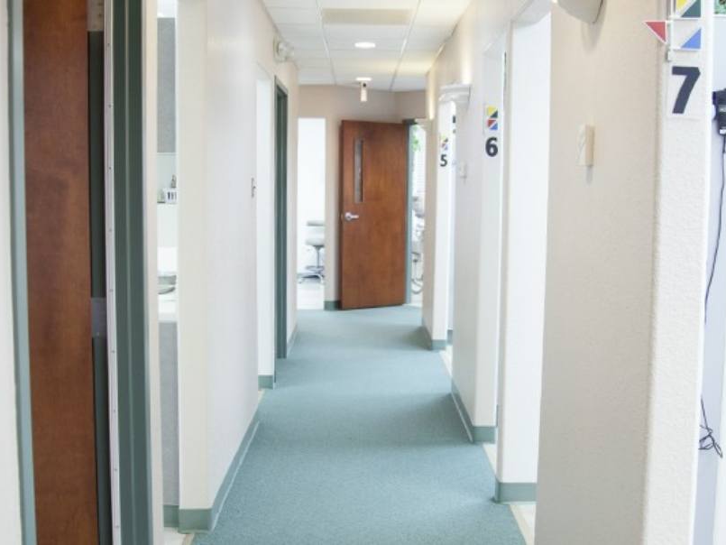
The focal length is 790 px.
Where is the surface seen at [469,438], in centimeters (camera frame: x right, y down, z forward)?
(57, 88, 423)

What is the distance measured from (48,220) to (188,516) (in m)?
1.55

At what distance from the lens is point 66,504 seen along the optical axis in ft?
6.60

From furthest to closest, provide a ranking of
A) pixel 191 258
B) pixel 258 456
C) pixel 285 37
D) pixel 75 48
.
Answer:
pixel 285 37 → pixel 258 456 → pixel 191 258 → pixel 75 48

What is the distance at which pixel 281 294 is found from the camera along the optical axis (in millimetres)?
5871

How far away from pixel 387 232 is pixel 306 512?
550 cm

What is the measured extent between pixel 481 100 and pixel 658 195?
8.20ft

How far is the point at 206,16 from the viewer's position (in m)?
2.86

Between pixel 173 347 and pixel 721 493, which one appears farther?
pixel 173 347

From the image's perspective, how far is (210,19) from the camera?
115 inches

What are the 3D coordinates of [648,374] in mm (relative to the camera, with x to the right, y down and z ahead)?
(553, 198, 1529)

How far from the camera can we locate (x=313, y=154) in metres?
10.9

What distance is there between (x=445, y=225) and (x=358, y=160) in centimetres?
231

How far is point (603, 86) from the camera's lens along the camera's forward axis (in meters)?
1.80

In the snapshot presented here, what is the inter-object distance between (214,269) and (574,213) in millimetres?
1510

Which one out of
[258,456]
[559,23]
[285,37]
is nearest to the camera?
[559,23]

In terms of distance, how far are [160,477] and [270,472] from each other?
1.49 m

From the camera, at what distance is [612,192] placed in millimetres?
1737

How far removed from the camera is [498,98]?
3.78 meters

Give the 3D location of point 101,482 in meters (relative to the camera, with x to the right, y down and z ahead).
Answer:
(-0.68, 0.54, 2.06)

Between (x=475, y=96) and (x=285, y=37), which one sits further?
(x=285, y=37)

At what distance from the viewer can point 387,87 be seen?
8.47 metres

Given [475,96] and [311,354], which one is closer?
[475,96]
